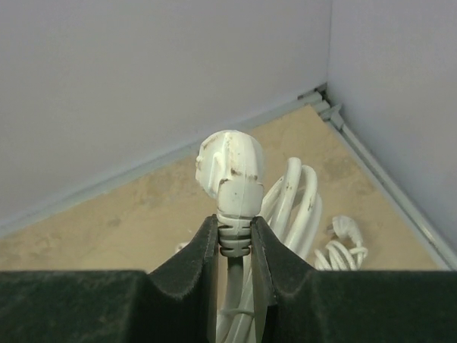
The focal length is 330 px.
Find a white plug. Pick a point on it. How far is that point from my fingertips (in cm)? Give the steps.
Where the fingertips would meet: pixel (235, 223), depth ≈ 14.8 cm
White plug: pixel (230, 152), depth ≈ 14.7 cm
Ahead = object depth - fingertip depth = 14.7 - 14.8 = -0.1 cm
Right of the fingertips ≈ -0.2 cm
Down from the fingertips ≈ -3.2 cm
Distance = √(ahead² + right² + down²) = √((-0.1)² + (-0.2)² + (-3.2)²) = 3.2 cm
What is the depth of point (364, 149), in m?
0.564
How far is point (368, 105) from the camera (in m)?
0.544
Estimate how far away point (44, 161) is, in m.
0.542
